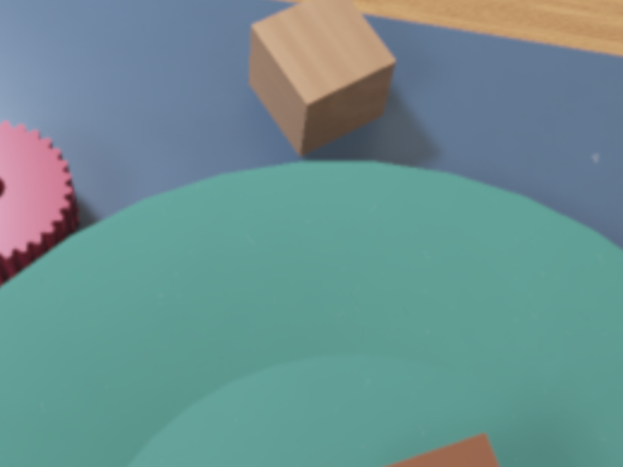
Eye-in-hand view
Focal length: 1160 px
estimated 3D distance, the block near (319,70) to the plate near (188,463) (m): 0.116
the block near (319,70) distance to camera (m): 0.337
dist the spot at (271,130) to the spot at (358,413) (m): 0.095
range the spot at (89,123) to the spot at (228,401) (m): 0.098
